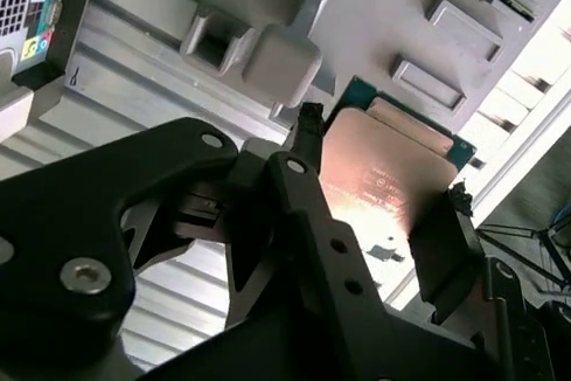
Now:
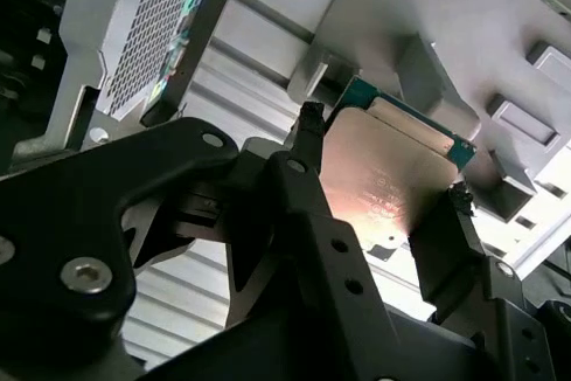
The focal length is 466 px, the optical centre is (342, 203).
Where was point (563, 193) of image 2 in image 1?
[481, 163]
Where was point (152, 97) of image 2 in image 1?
[25, 55]
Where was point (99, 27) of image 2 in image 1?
out of view
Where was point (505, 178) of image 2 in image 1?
hidden
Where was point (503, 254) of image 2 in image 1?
hidden
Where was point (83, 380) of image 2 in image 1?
on the gripper
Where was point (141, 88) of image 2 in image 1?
out of view
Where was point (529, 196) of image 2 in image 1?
hidden
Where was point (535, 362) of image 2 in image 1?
on the gripper
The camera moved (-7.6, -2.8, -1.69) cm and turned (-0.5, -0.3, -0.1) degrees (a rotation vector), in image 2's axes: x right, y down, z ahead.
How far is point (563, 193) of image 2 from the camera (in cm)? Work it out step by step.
Same point in image 1: (481, 163)
Lens distortion: small
Without the rotation = (481, 163) rotated by (0.5, 0.3, 0.1) degrees = (484, 159)
Shift in x = 484 - 563 = -79 px
Pixels from centre = 484 - 342 = 142 px
Depth = (focal length * move right - pixels from centre * move ahead) / shift = (466 * (-7.6) - 142 * (-1.69)) / (-79) = (-3541.6 - (-239.98)) / (-79) = -3301.62 / (-79) = 41.8 cm
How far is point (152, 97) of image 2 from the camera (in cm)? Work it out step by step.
Same point in image 1: (25, 55)
Lens distortion: small
Without the rotation = (25, 55) rotated by (0.5, 0.3, 0.1) degrees = (28, 50)
Shift in x = 28 - 152 = -124 px
Pixels from centre = 28 - 342 = -314 px
Depth = (focal length * move right - pixels from centre * move ahead) / shift = (466 * (-7.6) - (-314) * (-1.69)) / (-124) = (-3541.6 - 530.66) / (-124) = -4072.26 / (-124) = 32.8 cm
